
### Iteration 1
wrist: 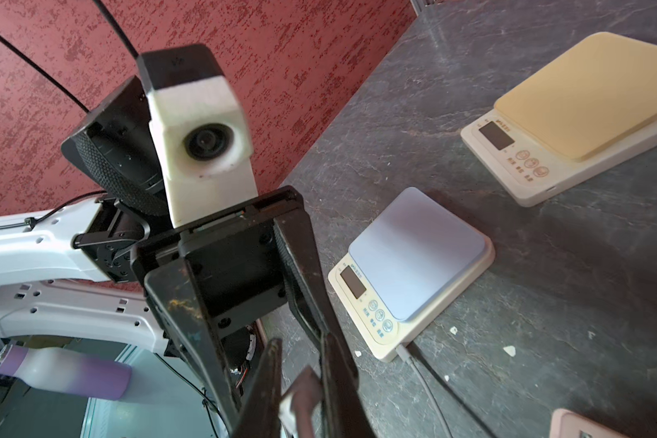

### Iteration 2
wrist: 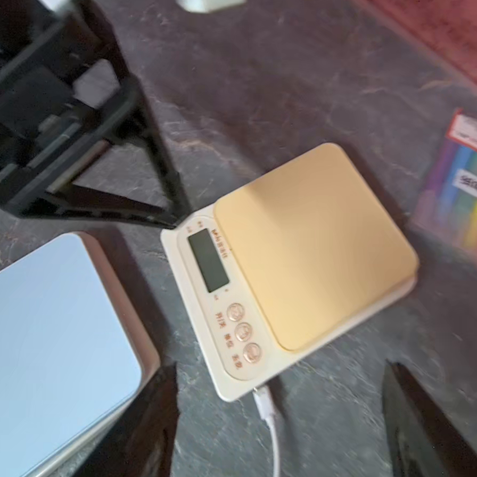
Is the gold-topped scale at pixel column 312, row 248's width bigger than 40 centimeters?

no

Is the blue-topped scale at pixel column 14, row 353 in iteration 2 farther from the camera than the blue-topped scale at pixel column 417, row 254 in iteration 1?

no

